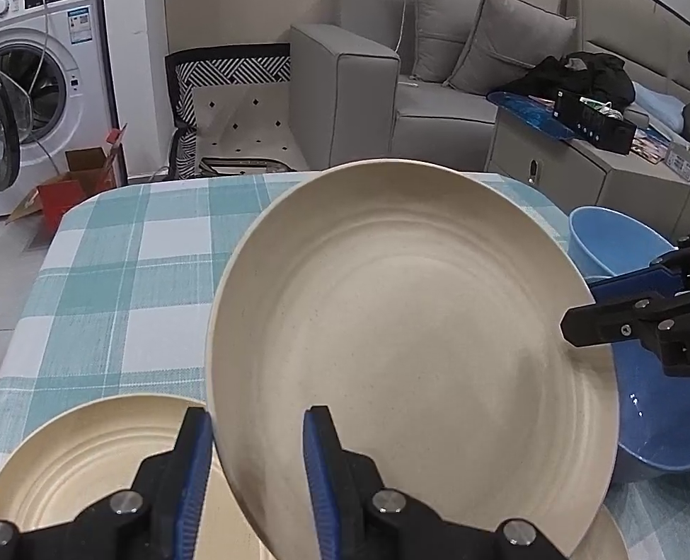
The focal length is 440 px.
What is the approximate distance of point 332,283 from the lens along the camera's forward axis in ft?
0.608

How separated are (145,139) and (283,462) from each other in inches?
55.51

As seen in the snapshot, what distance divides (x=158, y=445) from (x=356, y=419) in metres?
0.156

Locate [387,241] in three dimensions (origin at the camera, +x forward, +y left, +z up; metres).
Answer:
(0.202, -0.020, 0.018)

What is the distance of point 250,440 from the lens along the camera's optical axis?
0.450 feet

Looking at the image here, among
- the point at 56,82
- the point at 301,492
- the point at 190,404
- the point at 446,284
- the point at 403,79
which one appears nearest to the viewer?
the point at 301,492

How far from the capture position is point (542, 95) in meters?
1.404

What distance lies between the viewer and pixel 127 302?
1.165ft

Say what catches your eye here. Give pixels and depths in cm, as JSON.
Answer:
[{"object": "teal-and-white checked tablecloth", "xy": [129, 269], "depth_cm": 39.3}]

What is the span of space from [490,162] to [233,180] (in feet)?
2.681

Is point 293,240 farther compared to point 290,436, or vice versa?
point 293,240

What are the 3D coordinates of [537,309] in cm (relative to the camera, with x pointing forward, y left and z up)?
(20.8, -10.0, -1.3)

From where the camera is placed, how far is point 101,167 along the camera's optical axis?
1190mm

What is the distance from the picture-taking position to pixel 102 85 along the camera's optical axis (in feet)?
3.589

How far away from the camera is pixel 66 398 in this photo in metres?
0.265

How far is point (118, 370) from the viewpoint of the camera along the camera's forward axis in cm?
29.6

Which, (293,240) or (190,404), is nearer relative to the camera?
(293,240)

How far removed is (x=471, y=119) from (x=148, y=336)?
1218 mm
